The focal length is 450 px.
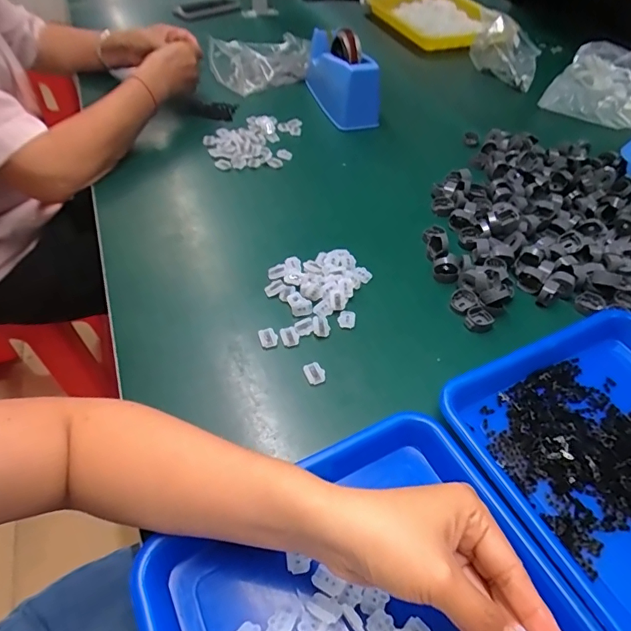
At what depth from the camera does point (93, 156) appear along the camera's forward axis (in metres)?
0.596

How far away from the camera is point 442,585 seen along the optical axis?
0.714 feet

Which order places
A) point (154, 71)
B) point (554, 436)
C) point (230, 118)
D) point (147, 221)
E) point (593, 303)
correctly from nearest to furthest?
point (554, 436) < point (593, 303) < point (147, 221) < point (154, 71) < point (230, 118)

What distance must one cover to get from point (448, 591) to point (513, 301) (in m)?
0.350

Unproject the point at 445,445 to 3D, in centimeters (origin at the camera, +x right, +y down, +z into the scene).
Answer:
(10.6, 10.6, 36.8)

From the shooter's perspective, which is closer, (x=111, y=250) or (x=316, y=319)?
(x=316, y=319)

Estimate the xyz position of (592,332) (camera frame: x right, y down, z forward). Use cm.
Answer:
(27.3, 1.7, 44.5)

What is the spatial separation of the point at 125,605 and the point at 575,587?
0.375m

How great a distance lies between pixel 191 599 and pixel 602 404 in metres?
0.373

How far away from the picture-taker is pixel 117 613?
40.5cm

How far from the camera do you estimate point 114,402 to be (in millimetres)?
332

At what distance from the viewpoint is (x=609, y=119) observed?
0.766m

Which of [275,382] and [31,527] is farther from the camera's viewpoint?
[31,527]

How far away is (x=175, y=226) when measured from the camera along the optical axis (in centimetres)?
56.0

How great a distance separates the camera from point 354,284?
0.492 meters

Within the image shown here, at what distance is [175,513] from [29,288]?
0.562 m

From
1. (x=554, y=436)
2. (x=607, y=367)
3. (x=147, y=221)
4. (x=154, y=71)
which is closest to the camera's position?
(x=554, y=436)

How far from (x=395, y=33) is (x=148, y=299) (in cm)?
86.0

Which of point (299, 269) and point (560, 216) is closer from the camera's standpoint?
point (299, 269)

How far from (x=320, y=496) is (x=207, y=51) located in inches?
32.24

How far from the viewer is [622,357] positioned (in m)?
0.449

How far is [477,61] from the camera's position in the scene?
87.2 centimetres

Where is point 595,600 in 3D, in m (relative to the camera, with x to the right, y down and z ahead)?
(0.194, 0.197, 0.311)
